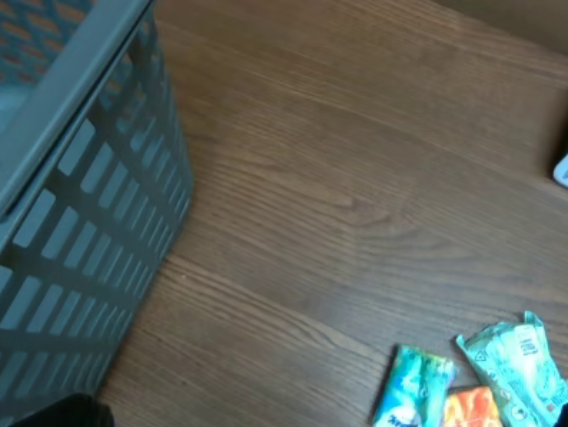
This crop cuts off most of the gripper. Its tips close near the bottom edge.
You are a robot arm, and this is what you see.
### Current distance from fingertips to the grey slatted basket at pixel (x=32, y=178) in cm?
13.8 centimeters

